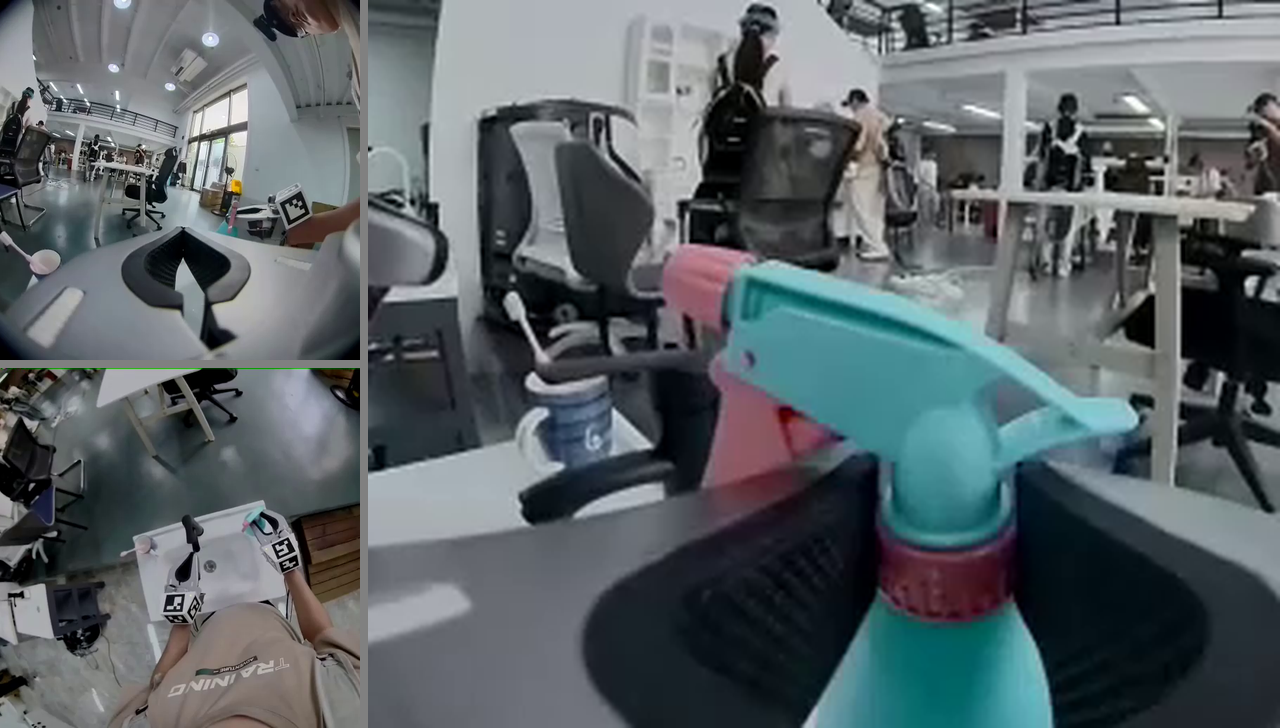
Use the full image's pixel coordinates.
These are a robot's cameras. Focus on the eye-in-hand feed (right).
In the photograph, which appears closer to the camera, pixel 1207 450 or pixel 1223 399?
pixel 1223 399

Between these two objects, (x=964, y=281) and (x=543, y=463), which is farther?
(x=964, y=281)

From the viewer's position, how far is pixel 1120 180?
12.331ft

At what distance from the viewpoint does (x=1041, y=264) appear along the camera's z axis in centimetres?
360.9

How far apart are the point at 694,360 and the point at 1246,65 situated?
6.091 meters

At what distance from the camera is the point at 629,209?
1.178 m

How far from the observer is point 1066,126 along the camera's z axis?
9.774 feet

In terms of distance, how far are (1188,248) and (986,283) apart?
263.5 cm

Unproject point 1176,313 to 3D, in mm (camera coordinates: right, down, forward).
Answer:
(619, -63, 719)

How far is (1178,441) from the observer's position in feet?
3.535

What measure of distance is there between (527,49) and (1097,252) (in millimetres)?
5146

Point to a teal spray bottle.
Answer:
[924,710]

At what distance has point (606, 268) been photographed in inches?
50.67

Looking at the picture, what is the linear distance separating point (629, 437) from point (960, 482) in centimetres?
52.4

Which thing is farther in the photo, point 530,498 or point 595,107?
point 595,107

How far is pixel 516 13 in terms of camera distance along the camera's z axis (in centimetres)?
250.2

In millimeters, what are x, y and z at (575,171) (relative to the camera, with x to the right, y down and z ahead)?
(-691, -475, 1222)

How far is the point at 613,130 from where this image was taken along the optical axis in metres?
2.244
